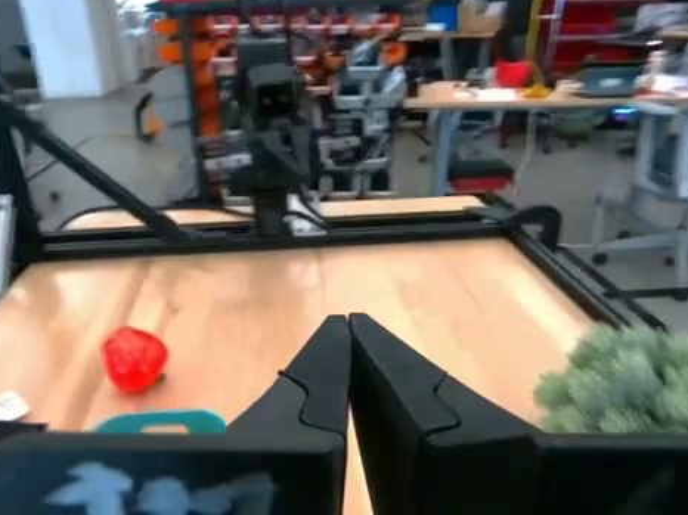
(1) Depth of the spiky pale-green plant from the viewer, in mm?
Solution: 269 mm.
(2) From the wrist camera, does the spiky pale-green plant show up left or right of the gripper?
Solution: Right.
